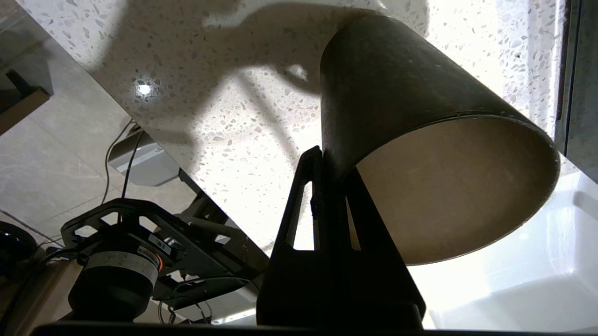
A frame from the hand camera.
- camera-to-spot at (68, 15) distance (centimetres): 16.7
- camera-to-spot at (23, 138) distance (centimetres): 122.8
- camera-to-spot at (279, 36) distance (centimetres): 18.1
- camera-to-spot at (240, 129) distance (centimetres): 22.1
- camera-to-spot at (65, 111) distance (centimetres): 115.2
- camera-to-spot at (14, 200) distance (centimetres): 148.7
